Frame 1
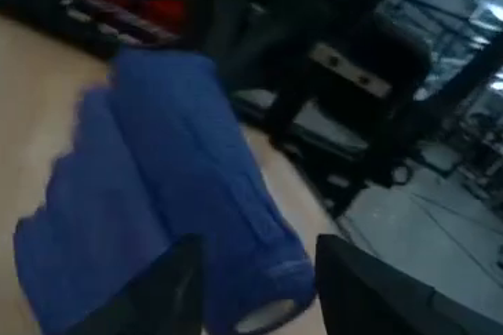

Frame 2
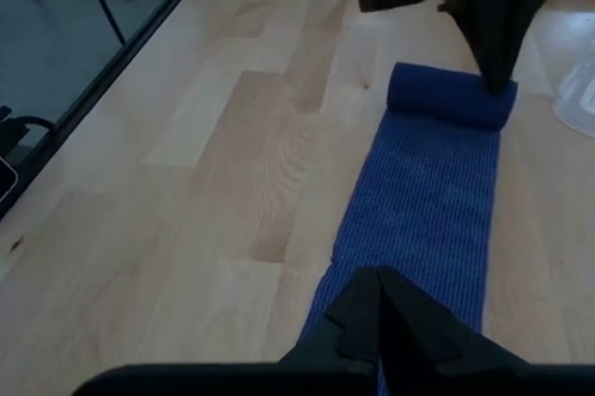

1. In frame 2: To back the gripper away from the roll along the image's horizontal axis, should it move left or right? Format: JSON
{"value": "left"}
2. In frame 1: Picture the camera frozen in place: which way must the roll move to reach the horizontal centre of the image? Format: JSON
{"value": "right"}
